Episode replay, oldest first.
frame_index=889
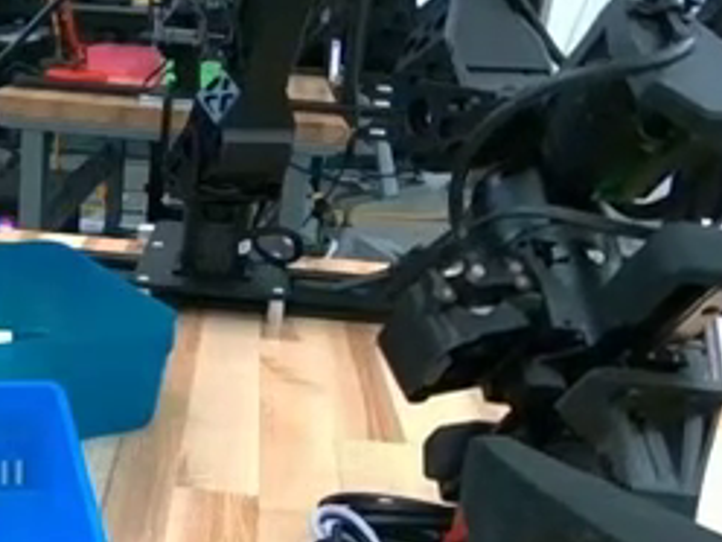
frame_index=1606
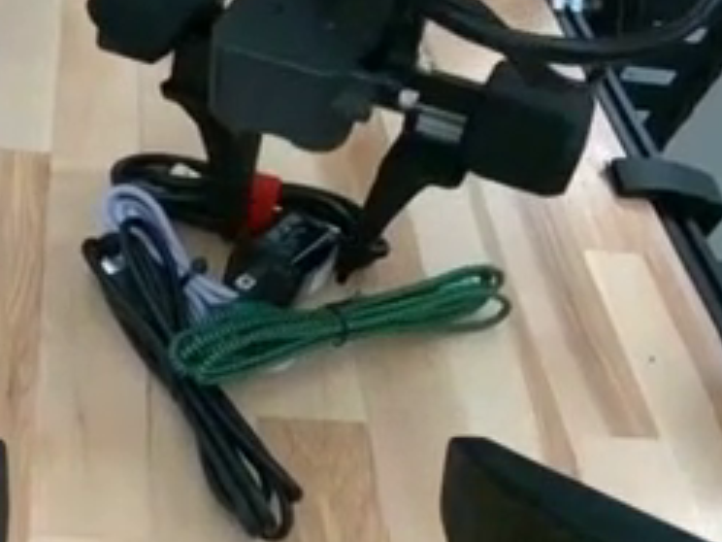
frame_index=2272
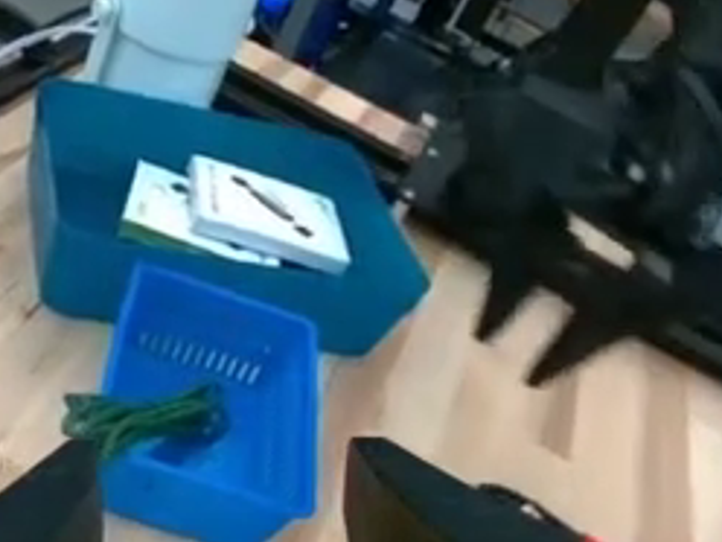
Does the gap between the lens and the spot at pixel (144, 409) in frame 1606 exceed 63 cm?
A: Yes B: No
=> B
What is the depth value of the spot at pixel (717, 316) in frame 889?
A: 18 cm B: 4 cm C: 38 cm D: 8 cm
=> C
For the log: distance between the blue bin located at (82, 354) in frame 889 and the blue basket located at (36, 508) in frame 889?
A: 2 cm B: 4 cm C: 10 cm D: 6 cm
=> C
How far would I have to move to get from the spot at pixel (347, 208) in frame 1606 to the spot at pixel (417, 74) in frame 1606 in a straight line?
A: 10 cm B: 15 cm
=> A
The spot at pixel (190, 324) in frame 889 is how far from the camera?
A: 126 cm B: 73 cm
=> B
